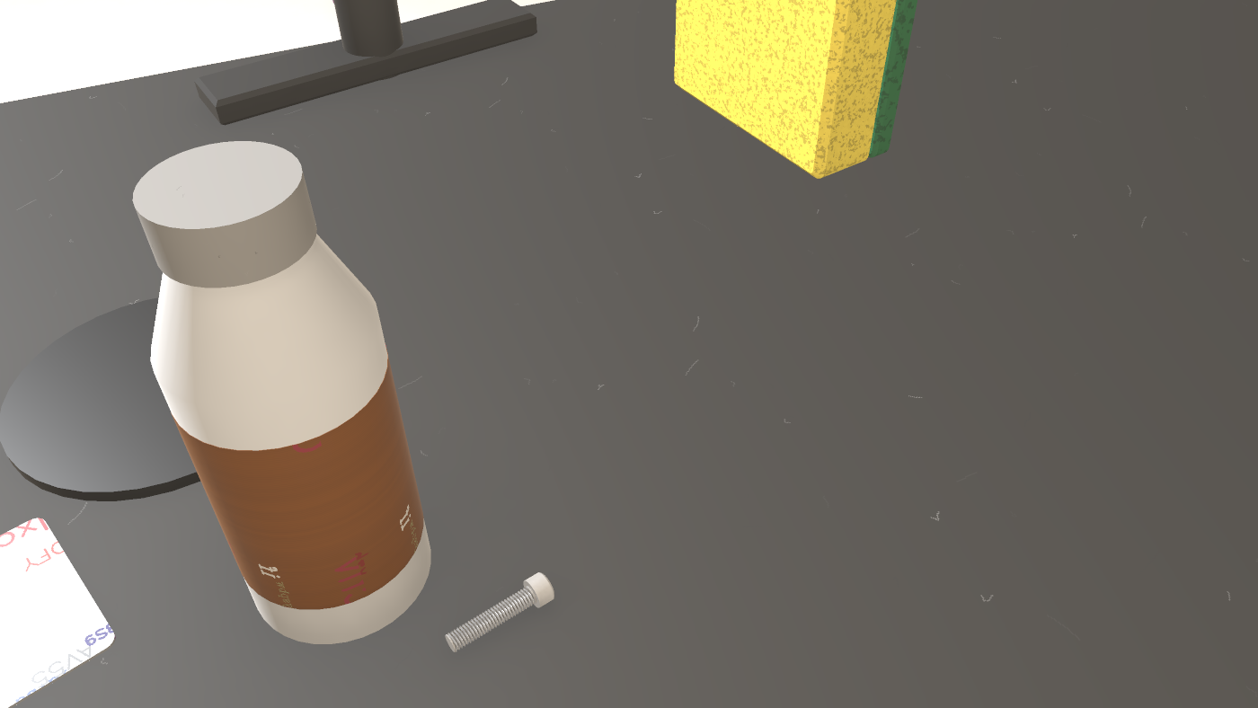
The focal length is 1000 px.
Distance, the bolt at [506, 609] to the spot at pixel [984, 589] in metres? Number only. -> 0.122
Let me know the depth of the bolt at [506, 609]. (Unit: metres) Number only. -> 0.248
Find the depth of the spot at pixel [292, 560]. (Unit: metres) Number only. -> 0.224
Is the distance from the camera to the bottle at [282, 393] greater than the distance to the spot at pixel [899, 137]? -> No.
